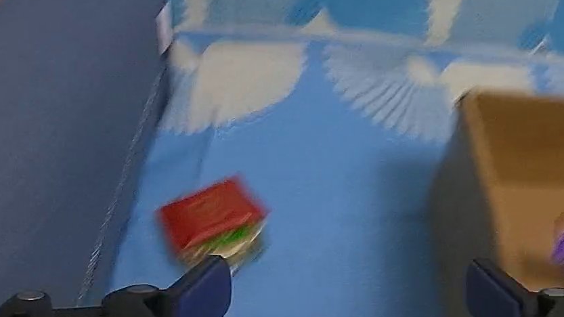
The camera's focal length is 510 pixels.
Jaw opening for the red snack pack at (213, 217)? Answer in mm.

86mm

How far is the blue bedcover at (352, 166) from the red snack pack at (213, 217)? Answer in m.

0.165m

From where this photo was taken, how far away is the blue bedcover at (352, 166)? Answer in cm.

51.4cm

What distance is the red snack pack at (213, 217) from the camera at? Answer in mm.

400mm

